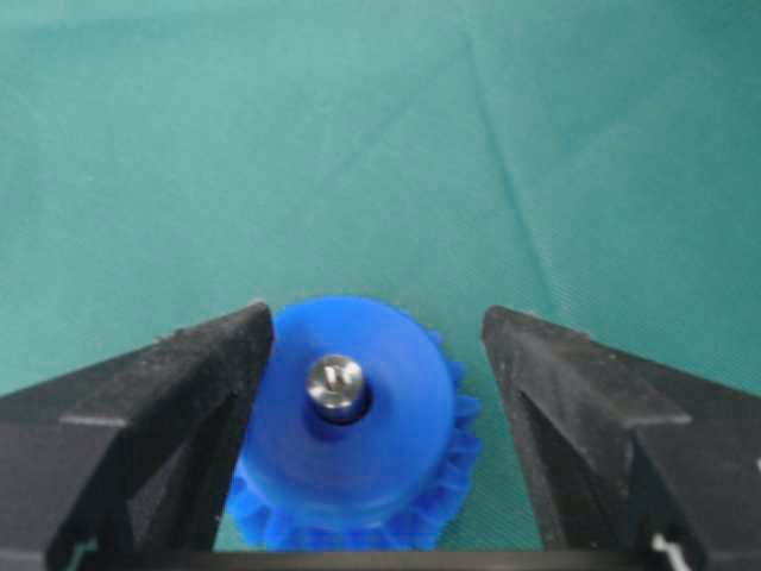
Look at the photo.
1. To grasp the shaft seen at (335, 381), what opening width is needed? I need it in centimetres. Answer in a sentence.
The real width of the shaft seen at (335, 381) is roughly 1.3 centimetres.
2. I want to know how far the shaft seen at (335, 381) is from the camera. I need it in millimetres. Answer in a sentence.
The shaft seen at (335, 381) sits 164 millimetres from the camera.
